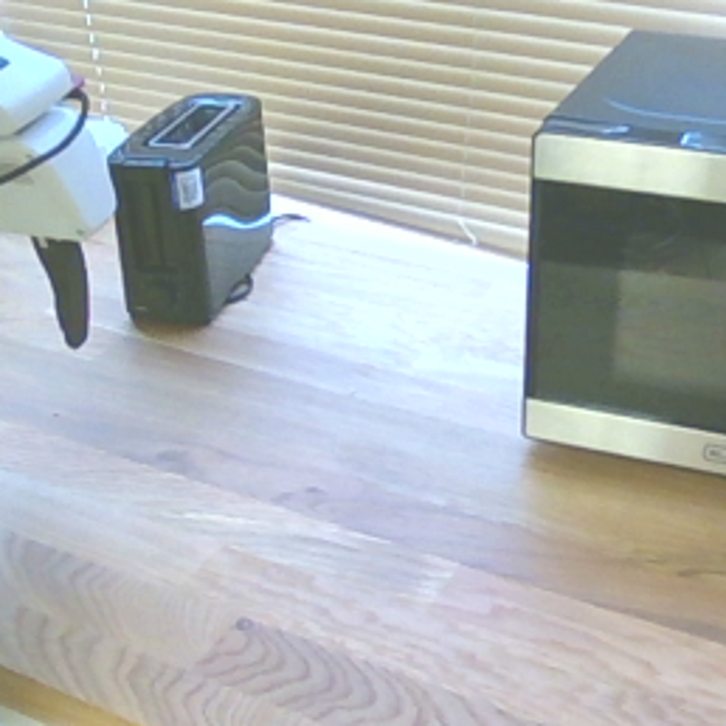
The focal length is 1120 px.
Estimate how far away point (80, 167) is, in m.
0.67
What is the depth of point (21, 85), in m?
0.64
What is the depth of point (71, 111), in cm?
67.4
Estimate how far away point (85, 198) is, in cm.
67.5
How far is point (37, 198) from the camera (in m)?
0.68
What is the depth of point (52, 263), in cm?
71.7
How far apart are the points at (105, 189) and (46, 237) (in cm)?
5.3
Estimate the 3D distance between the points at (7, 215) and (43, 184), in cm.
4.7
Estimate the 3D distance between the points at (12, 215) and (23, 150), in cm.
6.2
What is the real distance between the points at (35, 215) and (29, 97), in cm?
7.8
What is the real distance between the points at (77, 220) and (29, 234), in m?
0.06
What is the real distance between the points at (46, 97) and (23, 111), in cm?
1.9
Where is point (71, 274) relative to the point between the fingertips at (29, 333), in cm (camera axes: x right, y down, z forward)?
4.9, -3.7, -5.3
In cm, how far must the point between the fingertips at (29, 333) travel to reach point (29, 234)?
10.3
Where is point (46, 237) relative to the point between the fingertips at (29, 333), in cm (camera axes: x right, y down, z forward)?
4.3, -5.8, -8.2
